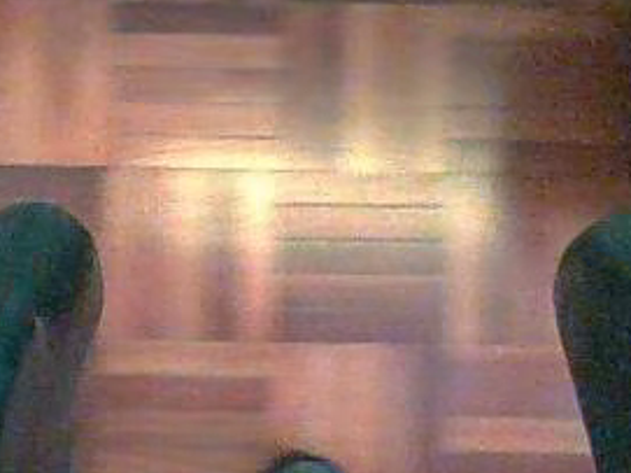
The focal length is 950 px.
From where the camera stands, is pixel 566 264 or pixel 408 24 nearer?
pixel 566 264

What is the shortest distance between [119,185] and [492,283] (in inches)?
10.82

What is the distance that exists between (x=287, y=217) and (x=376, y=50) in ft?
0.45

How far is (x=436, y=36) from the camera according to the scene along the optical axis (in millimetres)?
688

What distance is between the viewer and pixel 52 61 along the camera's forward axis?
659mm

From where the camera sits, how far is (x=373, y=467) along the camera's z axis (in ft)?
2.18

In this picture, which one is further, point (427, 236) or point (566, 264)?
point (427, 236)

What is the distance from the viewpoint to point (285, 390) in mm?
663

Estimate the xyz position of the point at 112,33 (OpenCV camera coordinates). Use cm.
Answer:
(-14.6, -14.5, 66.5)

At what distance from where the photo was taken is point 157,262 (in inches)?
26.00

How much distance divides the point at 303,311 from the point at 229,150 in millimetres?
126

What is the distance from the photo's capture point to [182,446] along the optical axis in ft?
2.15

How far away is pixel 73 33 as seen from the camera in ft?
2.17

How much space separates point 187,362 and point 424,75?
0.27 metres

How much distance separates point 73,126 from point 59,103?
20 millimetres

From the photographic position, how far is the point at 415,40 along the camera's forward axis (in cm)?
68.7

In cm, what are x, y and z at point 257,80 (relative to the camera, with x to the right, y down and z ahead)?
(-4.3, -11.2, 67.5)

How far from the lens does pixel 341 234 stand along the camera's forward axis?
0.67 metres

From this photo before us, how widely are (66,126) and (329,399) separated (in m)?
0.27

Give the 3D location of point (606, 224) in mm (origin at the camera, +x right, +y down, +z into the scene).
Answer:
(30, -1, 99)
